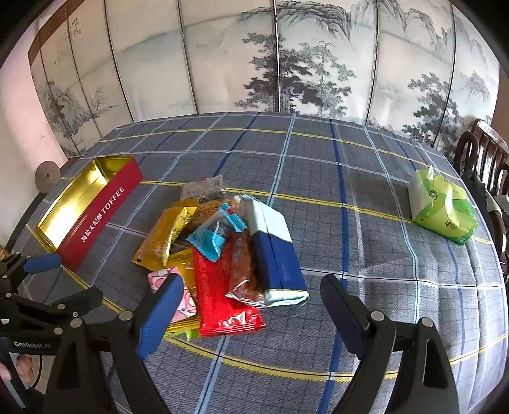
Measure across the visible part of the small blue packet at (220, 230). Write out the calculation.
Physical size ≈ 5.4 cm
Opposite edges: (199, 251), (237, 215)
Size in pixels = √((237 − 199)² + (251 − 215)²) = 52 px
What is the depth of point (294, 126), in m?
0.430
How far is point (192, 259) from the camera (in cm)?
20.0
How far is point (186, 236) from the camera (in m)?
0.233
